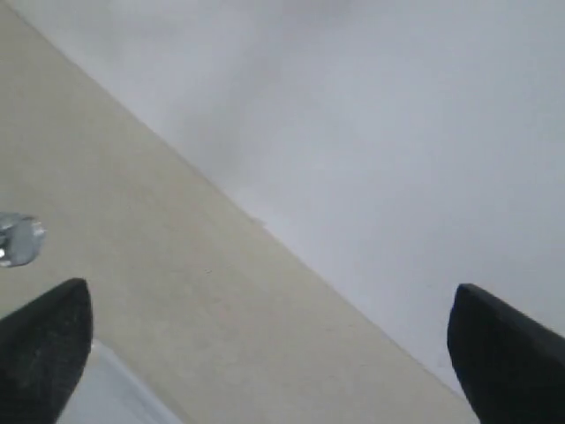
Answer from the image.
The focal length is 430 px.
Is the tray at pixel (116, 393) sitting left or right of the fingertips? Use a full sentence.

The side of the gripper that the tray at pixel (116, 393) is on is the left.

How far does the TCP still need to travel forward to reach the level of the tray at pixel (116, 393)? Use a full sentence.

Ignoring sideways offset, the tray at pixel (116, 393) is ahead of the fingertips along the approach axis by 18.6 centimeters.

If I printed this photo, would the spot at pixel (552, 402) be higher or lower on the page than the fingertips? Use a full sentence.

The spot at pixel (552, 402) is lower in the photo.

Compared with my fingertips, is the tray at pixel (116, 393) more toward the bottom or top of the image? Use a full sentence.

The tray at pixel (116, 393) is closer to the bottom edge than the fingertips.

